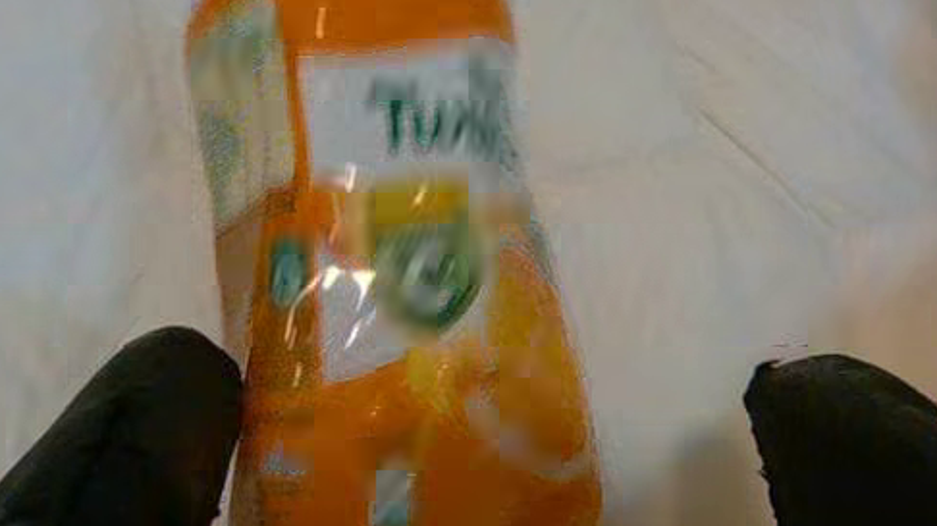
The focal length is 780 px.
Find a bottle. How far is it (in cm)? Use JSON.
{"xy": [419, 490], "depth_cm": 9.1}
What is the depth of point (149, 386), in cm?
8.2
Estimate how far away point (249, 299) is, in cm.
9.9
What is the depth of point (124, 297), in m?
0.138
